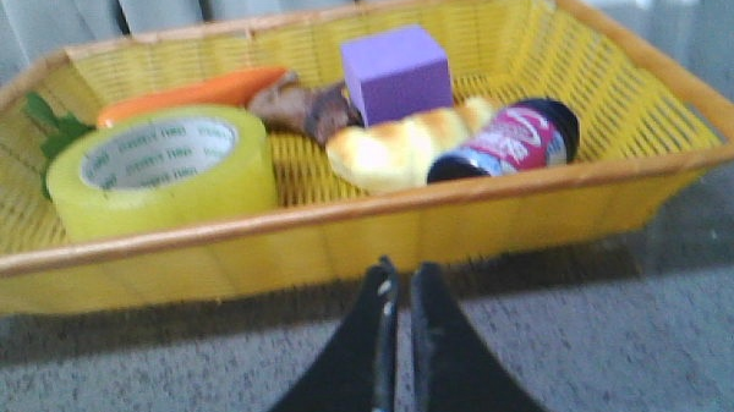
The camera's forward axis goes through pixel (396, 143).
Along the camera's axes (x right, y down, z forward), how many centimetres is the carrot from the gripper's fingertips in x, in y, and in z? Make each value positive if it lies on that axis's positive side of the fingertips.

(-11.9, -7.2, 32.4)

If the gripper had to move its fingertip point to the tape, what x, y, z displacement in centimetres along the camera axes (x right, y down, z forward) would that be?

(-13.9, -1.7, 25.5)

